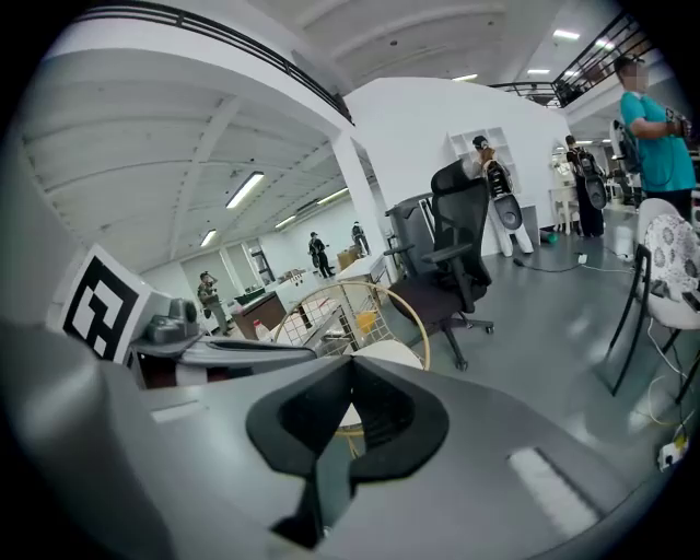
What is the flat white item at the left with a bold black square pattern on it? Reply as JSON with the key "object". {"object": "a visual marker, like an AR tag or fiducial marker"}
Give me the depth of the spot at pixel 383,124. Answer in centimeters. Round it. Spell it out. Two hundred twenty-seven centimetres
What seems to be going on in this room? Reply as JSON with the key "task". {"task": "several people wearing backpack-like gear are working at different spots around a large indoor space, possibly recording data or testing equipment"}
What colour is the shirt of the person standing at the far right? Teal blue
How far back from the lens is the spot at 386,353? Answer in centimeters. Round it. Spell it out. Fifty-five centimetres
